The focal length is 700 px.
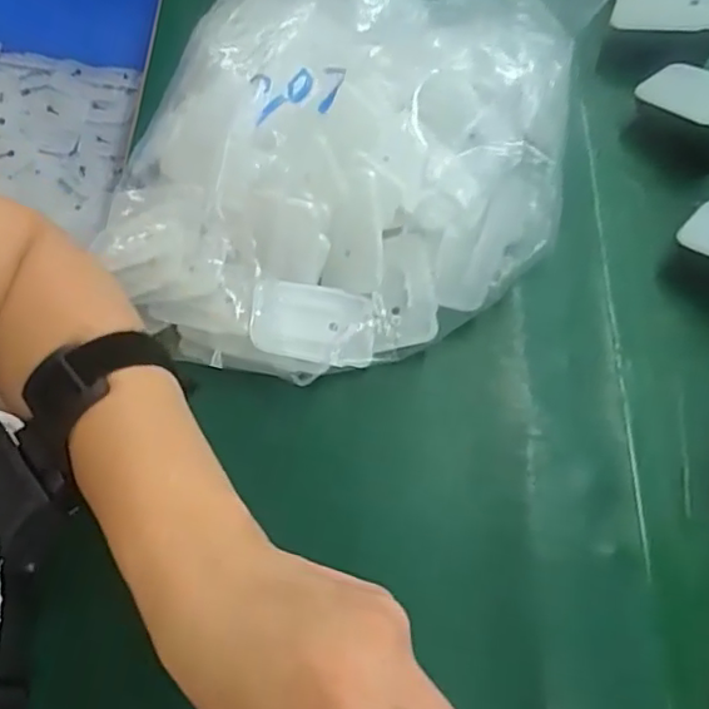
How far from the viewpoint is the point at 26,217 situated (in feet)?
1.015

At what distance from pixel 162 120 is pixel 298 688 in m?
0.346

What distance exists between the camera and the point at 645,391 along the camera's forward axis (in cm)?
40.2

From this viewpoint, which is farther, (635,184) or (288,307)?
(635,184)

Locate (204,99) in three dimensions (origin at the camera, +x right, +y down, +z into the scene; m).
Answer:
(-0.092, -0.152, 0.397)

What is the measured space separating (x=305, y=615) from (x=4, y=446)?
160 millimetres

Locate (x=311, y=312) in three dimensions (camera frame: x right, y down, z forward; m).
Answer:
(-0.028, -0.025, 0.385)

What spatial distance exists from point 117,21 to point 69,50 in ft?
0.271

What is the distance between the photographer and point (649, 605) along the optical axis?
354 millimetres

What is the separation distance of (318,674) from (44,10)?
774 mm

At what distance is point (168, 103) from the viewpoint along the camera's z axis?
1.399ft

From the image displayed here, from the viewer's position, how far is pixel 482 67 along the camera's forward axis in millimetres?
368

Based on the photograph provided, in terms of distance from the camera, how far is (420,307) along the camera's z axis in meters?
0.393

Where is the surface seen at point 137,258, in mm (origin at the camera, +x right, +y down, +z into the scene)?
(-128, -57, 385)

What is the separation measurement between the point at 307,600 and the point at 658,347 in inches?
10.65

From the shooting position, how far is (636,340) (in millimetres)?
414

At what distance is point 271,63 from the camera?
35.6 centimetres

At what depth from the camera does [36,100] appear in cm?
72.9
